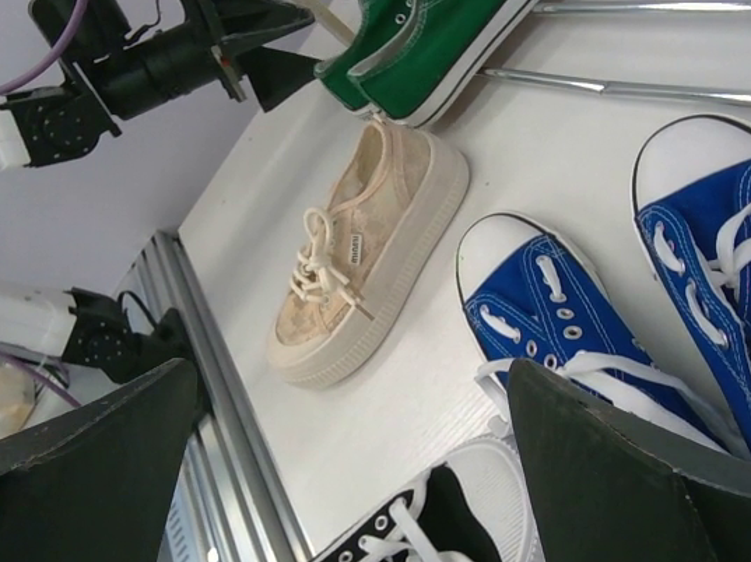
Judging by the photo, are the gripper fingertips left of the green sneaker @ (470, 0) or right of it?
Answer: Left
To get to the green sneaker @ (470, 0), what vertical direction in the photo does the beige sneaker @ (396, 199) need to move in?
Answer: Up
In image terms, is the needed movement of the beige sneaker @ (396, 199) to the left or to the right to align it with the gripper?
Answer: Left
Compared with the blue sneaker @ (722, 196), is the green sneaker @ (470, 0) further right or left in the photo?
Answer: Left
Camera-relative depth: does the green sneaker @ (470, 0) move closer or farther to get to the blue sneaker @ (722, 196)?
Answer: Closer
So to get the beige sneaker @ (396, 199) to the blue sneaker @ (722, 196), are we moving it closer to the camera or farther from the camera?
Answer: Closer
Which way, up or down in the image, would the blue sneaker @ (722, 196) have to slide to end up at the green sneaker @ (470, 0)?
Answer: Up
